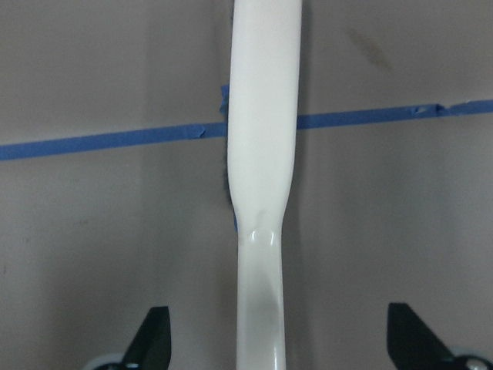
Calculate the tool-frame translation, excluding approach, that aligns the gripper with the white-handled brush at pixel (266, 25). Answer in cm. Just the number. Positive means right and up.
(-0.3, 14.2)
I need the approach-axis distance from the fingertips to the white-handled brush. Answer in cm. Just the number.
5.5
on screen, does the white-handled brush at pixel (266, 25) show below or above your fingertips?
above
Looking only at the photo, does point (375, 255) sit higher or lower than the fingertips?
higher
